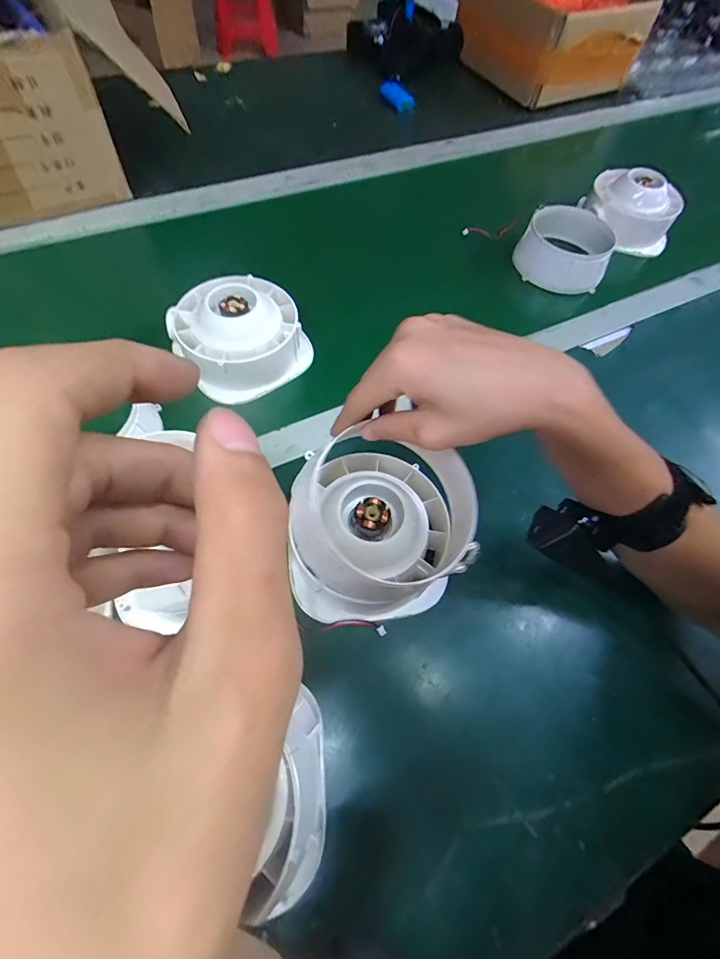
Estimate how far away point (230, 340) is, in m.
0.43
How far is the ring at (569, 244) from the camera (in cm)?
59.5
